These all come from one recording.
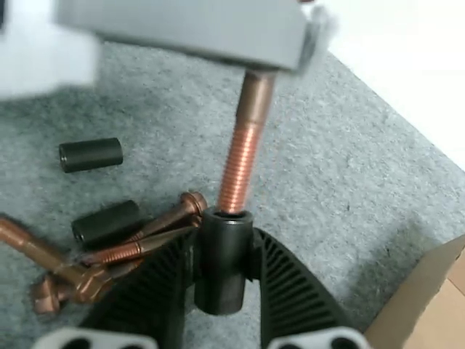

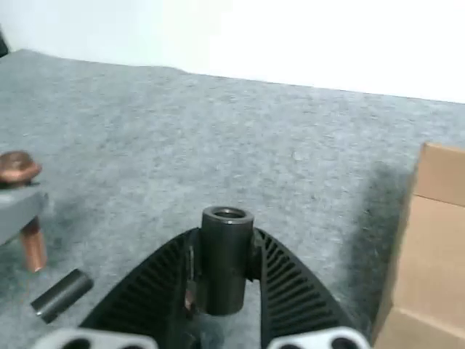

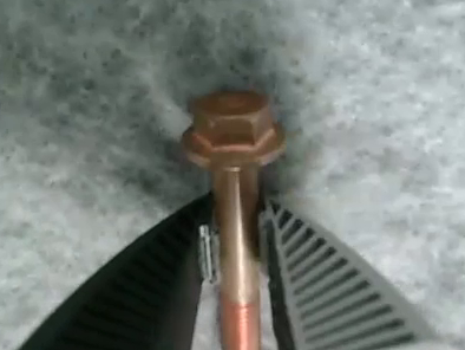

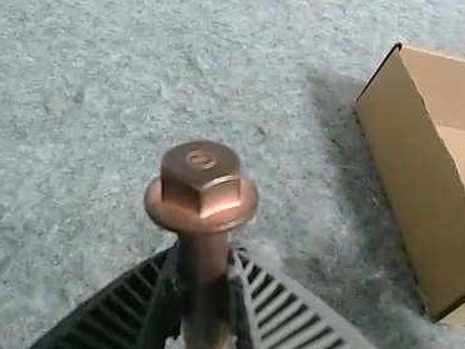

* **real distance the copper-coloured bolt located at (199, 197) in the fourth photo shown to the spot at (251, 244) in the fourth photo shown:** 14 centimetres
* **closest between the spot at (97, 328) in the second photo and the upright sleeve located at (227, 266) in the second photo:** the spot at (97, 328) in the second photo
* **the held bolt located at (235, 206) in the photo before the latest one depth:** 11 centimetres
